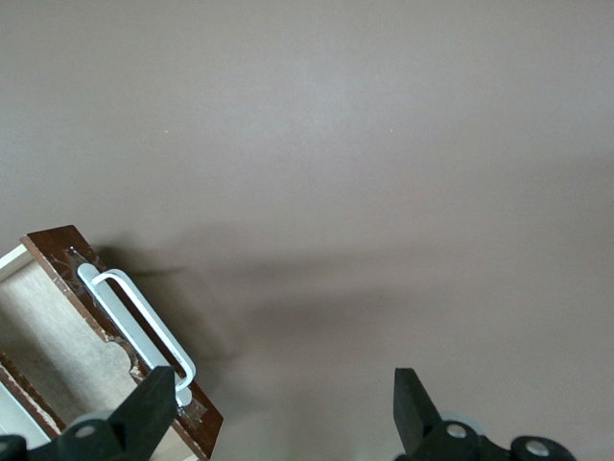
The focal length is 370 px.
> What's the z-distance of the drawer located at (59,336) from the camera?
46.3 cm.
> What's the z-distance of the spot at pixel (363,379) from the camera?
62.5 cm.
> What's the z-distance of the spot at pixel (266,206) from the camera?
56.2 cm.
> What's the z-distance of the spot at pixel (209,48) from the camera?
51.2 cm.
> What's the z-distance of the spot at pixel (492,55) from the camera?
50.6 cm.
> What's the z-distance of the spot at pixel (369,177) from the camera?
54.8 cm.
